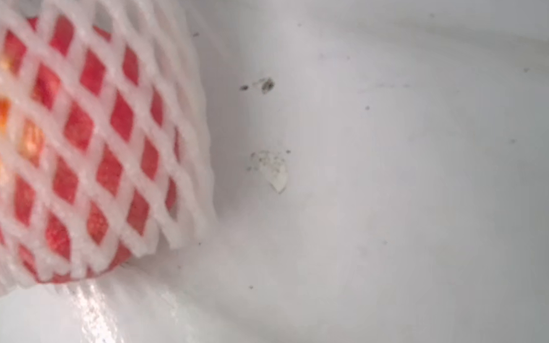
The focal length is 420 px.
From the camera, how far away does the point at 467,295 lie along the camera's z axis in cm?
11.8

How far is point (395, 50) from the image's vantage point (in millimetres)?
135

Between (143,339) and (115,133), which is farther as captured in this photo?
(143,339)

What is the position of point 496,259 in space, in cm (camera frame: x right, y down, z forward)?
(5.1, 2.1, 12.0)

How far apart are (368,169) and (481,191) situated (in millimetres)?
26

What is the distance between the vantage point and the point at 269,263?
0.121 m

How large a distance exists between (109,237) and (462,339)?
0.089 m

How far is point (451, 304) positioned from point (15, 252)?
0.351ft

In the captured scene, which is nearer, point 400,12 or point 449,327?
point 449,327

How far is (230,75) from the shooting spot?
0.136 meters

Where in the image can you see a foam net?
(191,127)

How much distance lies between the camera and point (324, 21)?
0.139 metres

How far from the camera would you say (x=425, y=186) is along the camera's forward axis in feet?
0.410

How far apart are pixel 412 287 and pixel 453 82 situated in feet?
0.169

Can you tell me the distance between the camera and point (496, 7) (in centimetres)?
13.7

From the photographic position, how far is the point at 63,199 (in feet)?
0.267

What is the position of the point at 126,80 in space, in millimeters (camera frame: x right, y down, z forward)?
(-33, -19, 90)
